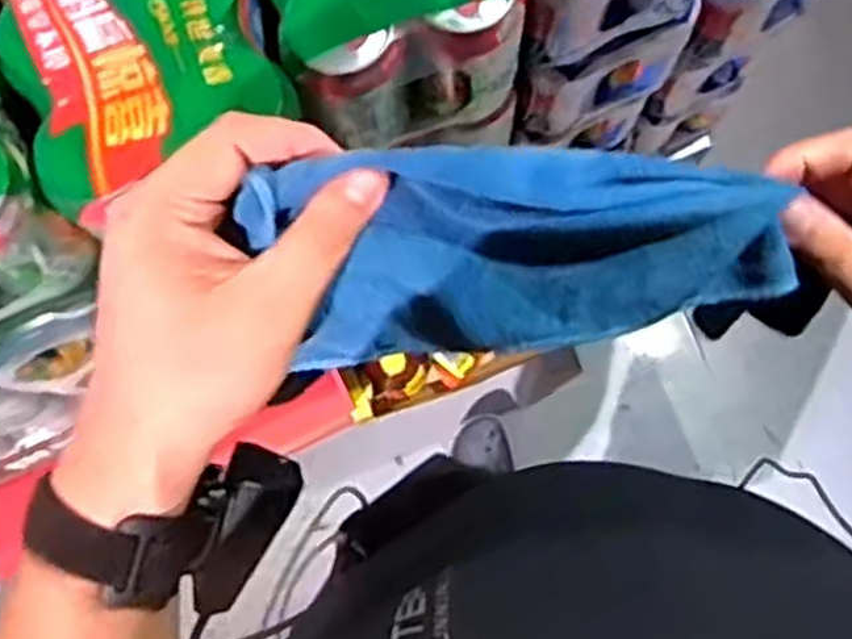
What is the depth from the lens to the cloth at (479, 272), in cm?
41.4
